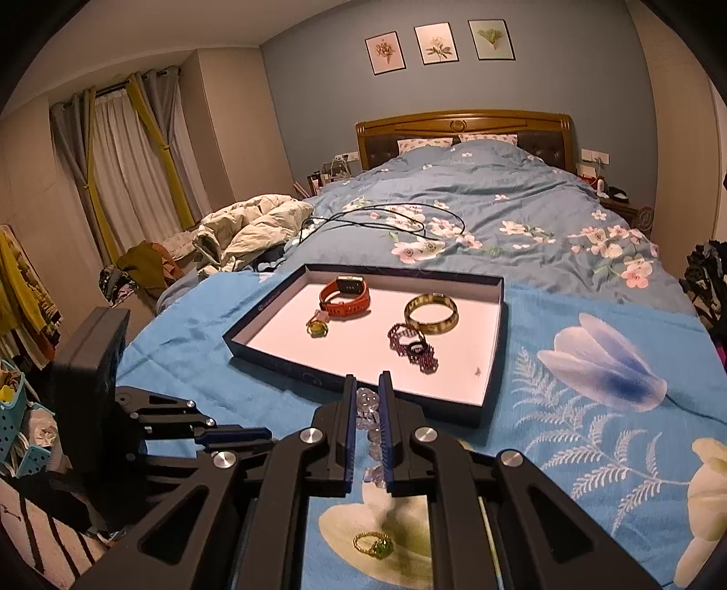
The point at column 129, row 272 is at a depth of 5.0 ft.
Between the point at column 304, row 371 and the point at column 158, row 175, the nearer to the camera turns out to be the point at column 304, row 371.
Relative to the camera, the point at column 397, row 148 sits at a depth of 6.6 ft.
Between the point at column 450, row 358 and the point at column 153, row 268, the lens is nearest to the point at column 450, row 358.
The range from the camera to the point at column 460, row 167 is 4.4 ft.
